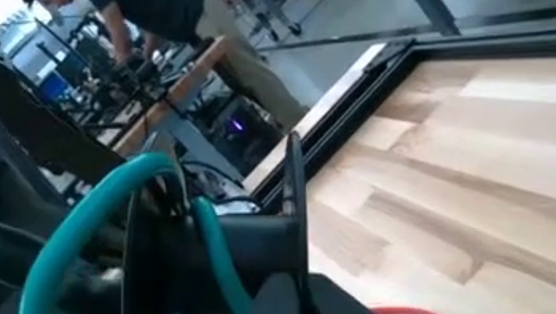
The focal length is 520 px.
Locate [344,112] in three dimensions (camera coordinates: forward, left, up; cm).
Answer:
(69.9, -8.8, 5.8)

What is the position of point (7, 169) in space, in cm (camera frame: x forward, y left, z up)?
(32.4, 17.4, -0.8)

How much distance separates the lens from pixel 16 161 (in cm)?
33.4

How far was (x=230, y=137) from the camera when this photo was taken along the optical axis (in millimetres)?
2592

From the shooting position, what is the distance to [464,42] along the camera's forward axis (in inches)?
23.90

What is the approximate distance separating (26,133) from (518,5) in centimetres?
245.7

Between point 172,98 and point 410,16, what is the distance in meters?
1.817

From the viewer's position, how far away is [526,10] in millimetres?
2368

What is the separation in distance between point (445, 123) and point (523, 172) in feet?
0.464

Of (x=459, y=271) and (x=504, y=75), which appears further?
(x=504, y=75)

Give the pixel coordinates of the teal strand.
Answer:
(64, 243)

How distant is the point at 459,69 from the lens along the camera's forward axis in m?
0.601

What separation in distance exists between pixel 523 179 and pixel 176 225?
1.147 feet

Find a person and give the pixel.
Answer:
[129,0]

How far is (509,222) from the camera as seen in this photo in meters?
0.380

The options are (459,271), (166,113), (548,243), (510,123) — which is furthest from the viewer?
(166,113)

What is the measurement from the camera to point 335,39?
158.80 inches

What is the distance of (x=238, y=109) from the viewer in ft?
8.573
